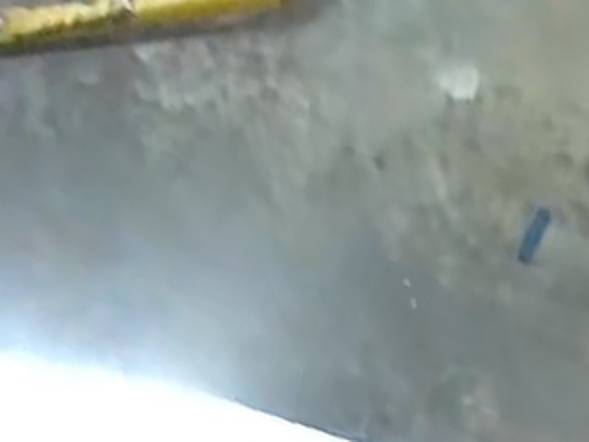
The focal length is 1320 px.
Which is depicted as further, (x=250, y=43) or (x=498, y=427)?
(x=250, y=43)

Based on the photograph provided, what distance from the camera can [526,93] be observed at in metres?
0.24

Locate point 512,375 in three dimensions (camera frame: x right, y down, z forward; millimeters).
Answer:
(37, 26, 222)

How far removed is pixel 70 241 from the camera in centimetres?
22.9

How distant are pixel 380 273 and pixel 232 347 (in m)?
0.03

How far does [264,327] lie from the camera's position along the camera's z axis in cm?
22.3

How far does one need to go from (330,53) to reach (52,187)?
57mm

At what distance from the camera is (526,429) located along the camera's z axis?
21.9 centimetres

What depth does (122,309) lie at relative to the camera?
223 millimetres

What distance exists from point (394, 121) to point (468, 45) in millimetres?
21

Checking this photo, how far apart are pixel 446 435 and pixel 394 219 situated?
0.129 ft

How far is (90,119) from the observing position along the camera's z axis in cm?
23.9

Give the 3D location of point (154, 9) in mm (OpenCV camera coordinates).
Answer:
(-25, -38, 239)

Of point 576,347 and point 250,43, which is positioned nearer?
point 576,347

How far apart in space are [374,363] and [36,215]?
65mm

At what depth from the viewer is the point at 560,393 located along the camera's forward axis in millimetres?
221

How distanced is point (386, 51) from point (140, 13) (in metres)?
0.04

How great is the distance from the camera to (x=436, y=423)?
21.8cm

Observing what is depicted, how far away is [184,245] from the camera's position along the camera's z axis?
0.23m

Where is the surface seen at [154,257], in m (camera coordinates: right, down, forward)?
(-0.024, 0.006, 0.227)

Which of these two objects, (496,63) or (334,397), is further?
(496,63)
